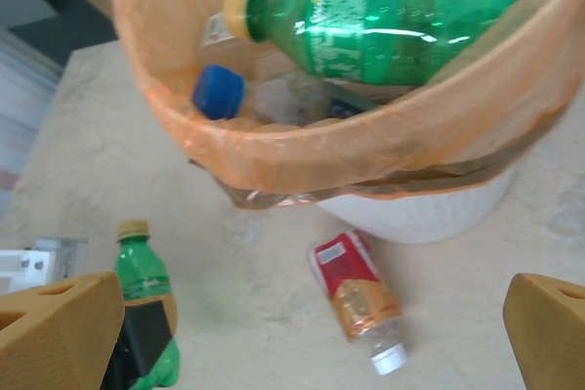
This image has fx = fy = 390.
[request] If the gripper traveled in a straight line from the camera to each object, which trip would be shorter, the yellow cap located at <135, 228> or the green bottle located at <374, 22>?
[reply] The green bottle
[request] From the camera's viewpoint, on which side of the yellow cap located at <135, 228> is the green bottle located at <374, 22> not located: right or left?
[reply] Left
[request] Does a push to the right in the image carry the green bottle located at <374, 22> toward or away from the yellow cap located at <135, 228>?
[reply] Away from
